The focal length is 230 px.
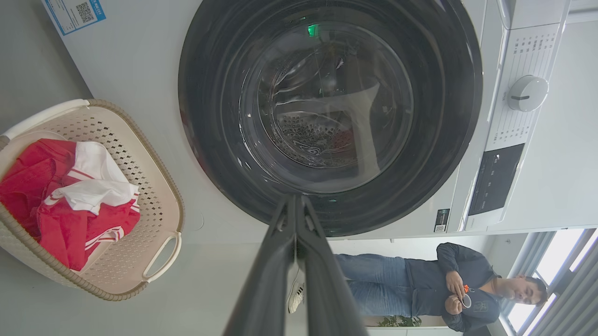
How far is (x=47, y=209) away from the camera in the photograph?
0.874 feet

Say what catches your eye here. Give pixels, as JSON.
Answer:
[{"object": "door", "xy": [210, 140]}, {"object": "clothes", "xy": [56, 206]}, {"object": "basket", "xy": [159, 177]}, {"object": "person", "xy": [438, 284]}]

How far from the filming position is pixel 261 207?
1.298 feet
